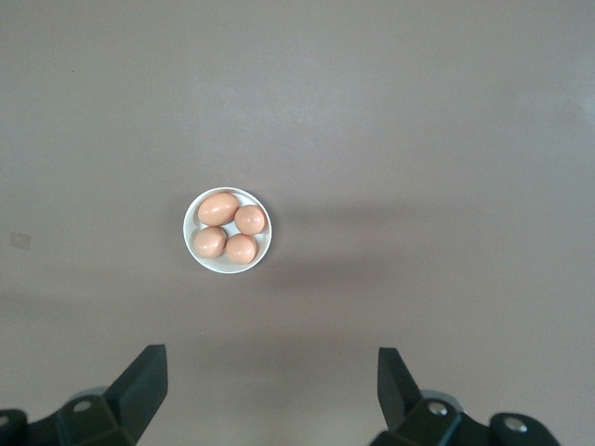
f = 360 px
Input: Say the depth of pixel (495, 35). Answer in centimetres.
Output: I'd say 47.8 cm.
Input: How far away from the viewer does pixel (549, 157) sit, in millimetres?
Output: 509 mm.
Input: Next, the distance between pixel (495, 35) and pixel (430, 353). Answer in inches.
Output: ~18.5 in
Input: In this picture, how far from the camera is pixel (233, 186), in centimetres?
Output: Looks like 51.6 cm.
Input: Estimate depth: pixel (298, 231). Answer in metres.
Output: It's about 0.529 m away.
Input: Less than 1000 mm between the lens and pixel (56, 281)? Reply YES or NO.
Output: YES
